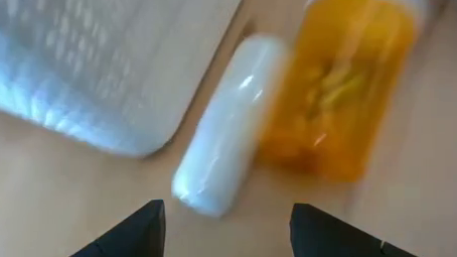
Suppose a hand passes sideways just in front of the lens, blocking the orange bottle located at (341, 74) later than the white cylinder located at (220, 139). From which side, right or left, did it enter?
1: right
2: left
2
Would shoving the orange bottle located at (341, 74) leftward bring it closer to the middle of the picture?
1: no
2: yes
2
